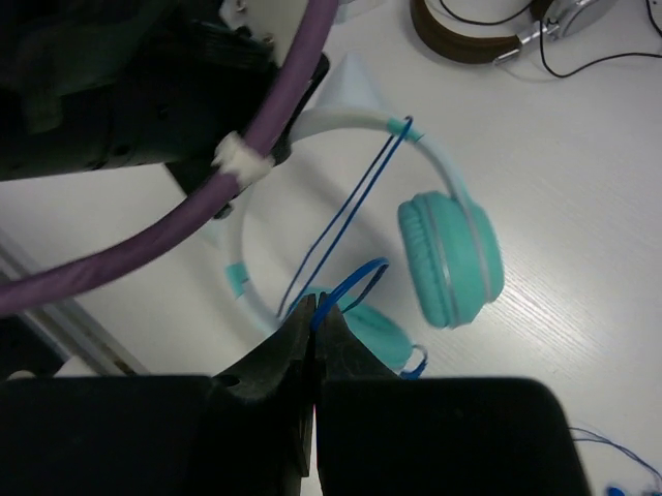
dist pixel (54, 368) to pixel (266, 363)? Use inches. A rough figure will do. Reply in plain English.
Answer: Measured in 3D, the distance from pixel (54, 368) to pixel (266, 363) is 16 inches.
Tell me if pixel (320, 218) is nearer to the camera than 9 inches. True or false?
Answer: False.
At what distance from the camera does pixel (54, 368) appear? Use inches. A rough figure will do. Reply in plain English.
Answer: The picture puts pixel (54, 368) at a depth of 15 inches.
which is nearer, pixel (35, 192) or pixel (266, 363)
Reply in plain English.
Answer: Looking at pixel (35, 192) and pixel (266, 363), what sits nearer the lens is pixel (266, 363).
